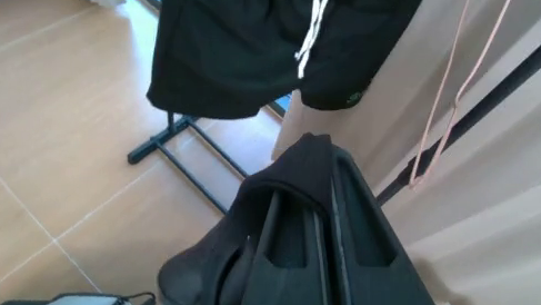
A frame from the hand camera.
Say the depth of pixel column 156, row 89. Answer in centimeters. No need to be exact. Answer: approx. 77cm
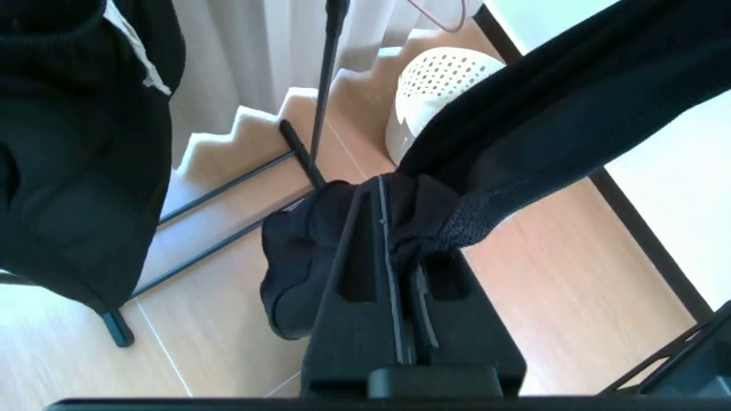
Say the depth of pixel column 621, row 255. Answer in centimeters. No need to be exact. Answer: approx. 150cm
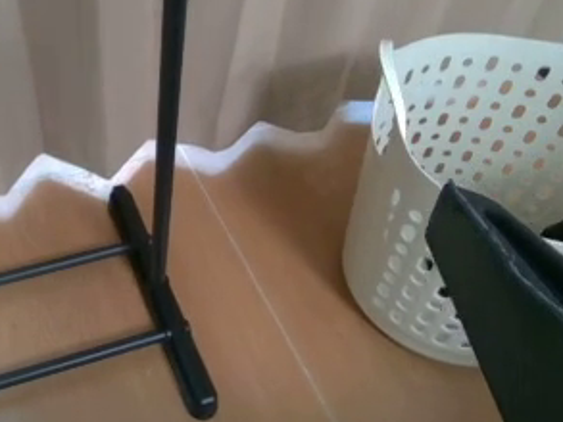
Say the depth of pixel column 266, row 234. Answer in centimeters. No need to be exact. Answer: approx. 107cm
